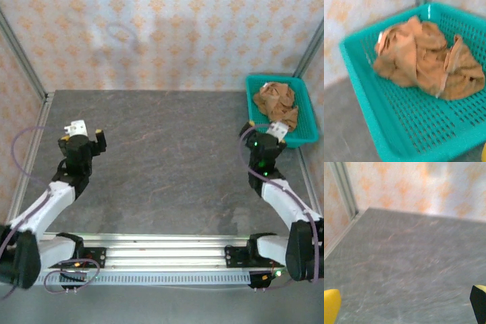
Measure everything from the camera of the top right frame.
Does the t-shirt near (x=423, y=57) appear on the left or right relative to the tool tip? right
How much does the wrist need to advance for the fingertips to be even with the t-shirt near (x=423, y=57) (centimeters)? ~28.5 cm
